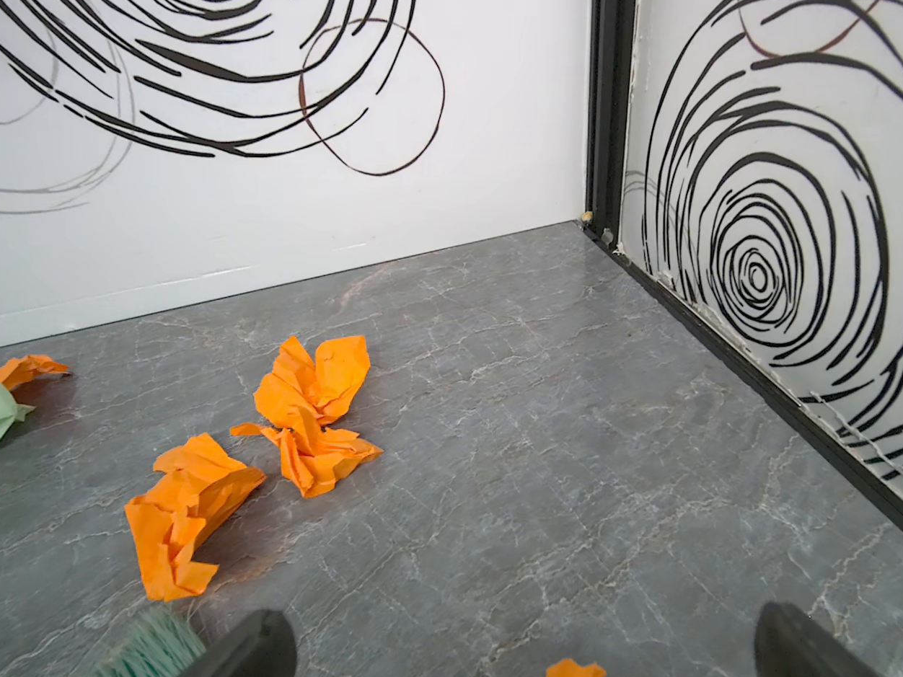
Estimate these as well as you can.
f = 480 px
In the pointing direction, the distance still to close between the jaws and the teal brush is 6.9 centimetres.
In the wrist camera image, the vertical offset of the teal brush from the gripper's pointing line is 10.5 centimetres down.
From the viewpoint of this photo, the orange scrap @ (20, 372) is 31.4 centimetres away.
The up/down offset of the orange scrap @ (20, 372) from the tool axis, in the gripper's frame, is 6.3 centimetres down.
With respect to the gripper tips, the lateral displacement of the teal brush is 14.7 centimetres left.
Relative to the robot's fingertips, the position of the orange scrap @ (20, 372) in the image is higher.
